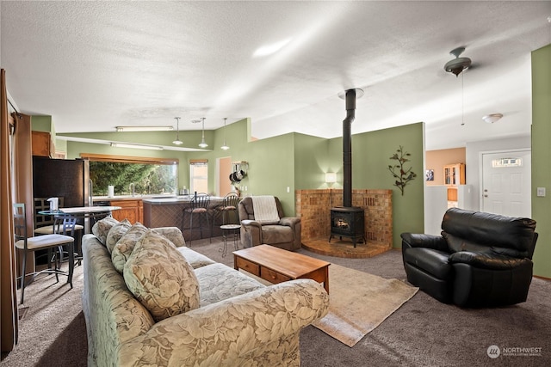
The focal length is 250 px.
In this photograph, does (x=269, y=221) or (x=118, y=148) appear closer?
(x=269, y=221)

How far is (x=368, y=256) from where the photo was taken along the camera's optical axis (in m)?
4.02

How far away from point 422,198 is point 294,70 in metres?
3.10

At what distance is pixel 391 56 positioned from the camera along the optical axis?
2.97 meters

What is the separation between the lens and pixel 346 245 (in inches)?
179

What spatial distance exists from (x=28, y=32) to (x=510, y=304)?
4.77 m

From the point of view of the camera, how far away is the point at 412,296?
2590mm

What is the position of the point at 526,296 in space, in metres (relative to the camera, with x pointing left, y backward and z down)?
(-2.40, -2.35, 1.08)

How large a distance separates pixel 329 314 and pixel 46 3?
3.20 metres

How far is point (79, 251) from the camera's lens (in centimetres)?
385

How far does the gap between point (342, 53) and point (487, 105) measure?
384cm

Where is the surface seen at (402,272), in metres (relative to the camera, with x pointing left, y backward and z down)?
(-1.70, -3.29, 1.20)

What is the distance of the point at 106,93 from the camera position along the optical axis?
10.7 ft

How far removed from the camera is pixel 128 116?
14.9ft

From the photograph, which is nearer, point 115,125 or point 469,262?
point 469,262

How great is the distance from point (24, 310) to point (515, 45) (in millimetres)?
5987

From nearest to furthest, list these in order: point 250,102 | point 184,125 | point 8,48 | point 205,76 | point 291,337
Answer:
point 291,337 → point 8,48 → point 205,76 → point 250,102 → point 184,125

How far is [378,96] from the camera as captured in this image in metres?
4.41

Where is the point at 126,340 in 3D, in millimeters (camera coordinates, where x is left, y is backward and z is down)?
(563, -932, 597)

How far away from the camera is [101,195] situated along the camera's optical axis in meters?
6.39

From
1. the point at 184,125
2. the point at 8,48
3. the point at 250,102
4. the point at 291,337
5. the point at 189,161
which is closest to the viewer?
the point at 291,337

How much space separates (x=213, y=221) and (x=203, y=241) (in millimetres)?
518

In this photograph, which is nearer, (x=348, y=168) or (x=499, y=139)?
(x=348, y=168)
